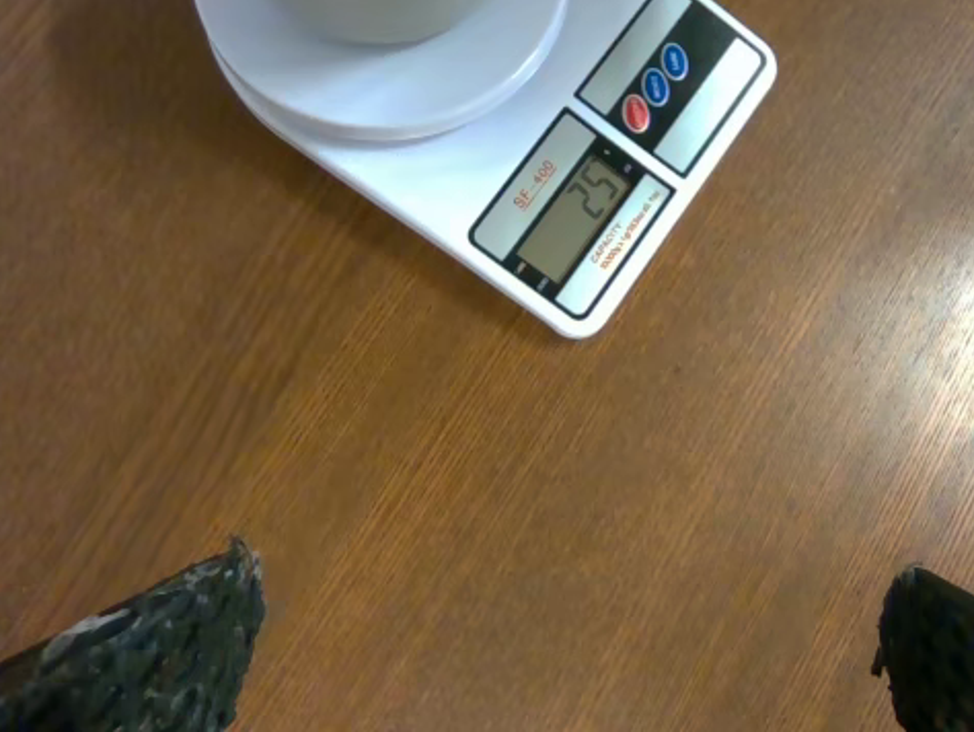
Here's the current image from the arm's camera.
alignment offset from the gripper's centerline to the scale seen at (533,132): 1.9 cm to the left and 3.8 cm up
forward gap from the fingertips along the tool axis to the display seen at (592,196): 19.6 cm
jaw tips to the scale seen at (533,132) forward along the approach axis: 20.6 cm
